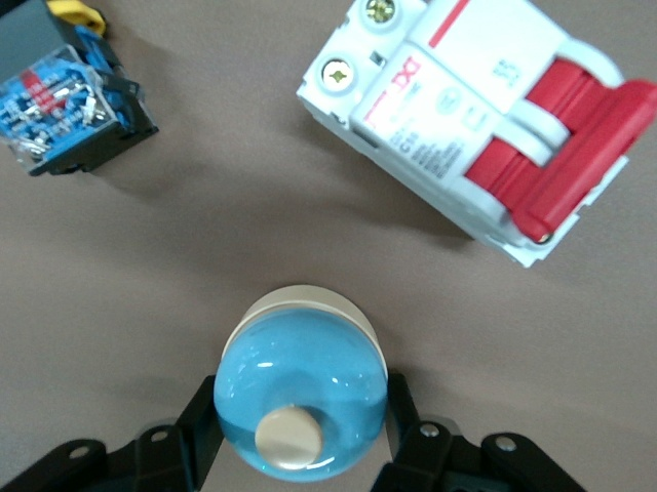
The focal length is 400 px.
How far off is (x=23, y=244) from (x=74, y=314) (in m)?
0.03

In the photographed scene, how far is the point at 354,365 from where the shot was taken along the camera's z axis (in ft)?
0.40

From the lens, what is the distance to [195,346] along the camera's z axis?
155 millimetres

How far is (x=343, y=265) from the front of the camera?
14.6 cm

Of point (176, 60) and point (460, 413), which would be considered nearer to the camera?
point (176, 60)

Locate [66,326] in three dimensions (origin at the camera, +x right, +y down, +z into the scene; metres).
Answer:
(-0.104, 0.031, 0.155)

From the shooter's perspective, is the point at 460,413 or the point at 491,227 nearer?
the point at 491,227

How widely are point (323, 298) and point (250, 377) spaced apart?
3.7cm

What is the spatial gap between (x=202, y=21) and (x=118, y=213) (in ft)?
0.24

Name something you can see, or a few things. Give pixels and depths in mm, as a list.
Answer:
- bell [300, 395]: 117 mm

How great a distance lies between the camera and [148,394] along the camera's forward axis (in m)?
0.16

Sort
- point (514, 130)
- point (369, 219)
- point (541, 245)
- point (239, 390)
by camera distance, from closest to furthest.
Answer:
point (514, 130), point (541, 245), point (239, 390), point (369, 219)

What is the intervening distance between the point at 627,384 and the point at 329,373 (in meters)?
0.12

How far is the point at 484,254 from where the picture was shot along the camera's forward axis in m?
0.14

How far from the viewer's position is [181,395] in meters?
0.16

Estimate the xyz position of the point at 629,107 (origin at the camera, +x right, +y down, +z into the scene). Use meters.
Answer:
(0.050, -0.024, 0.066)

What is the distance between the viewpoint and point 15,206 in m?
0.15

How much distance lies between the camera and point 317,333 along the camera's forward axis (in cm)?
12.5
